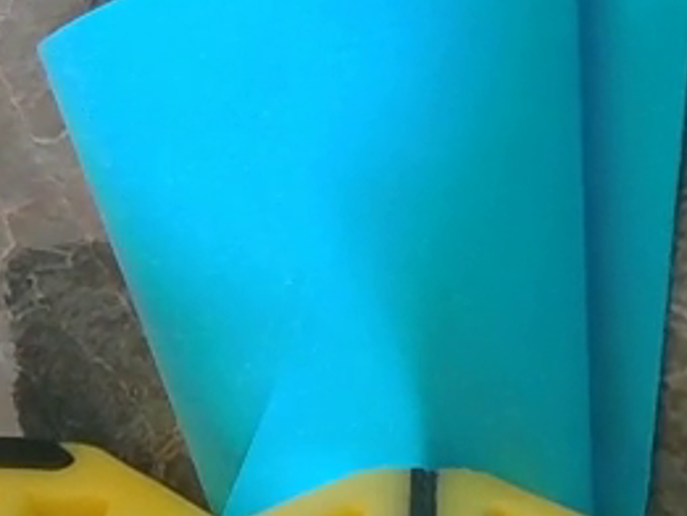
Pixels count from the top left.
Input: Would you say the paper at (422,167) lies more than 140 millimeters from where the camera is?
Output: no
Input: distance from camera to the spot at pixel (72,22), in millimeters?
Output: Close to 116 millimeters.
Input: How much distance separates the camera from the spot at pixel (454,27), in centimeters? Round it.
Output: About 8 centimeters from the camera.
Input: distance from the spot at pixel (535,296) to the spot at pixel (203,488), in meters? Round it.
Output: About 0.06 meters, straight-line.
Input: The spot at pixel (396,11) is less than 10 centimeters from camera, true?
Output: yes
